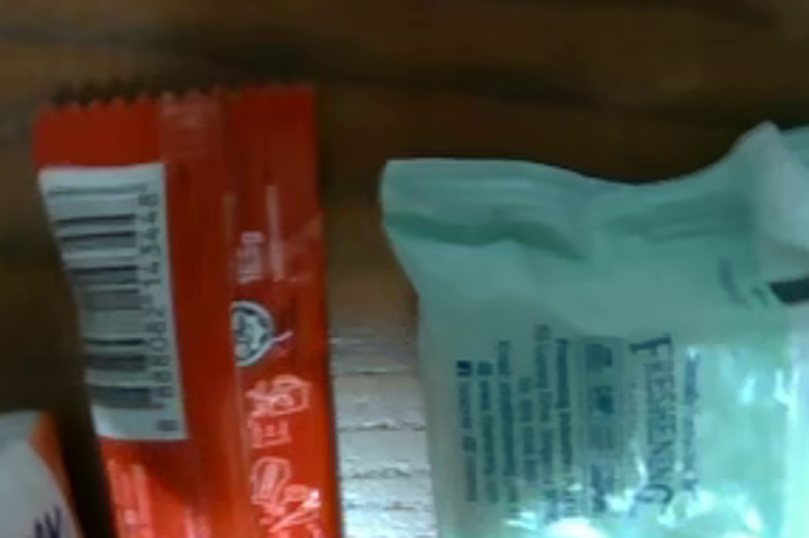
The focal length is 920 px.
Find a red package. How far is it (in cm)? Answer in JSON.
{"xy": [178, 170], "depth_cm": 10.5}
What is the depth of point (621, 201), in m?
0.10
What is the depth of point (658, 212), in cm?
9.6
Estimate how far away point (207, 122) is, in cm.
10.4
